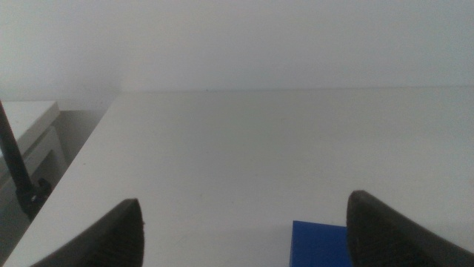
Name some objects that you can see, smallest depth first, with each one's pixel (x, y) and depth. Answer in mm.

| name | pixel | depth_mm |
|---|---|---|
| blue box | [312, 245] | 241 |
| black pole | [12, 155] | 431 |

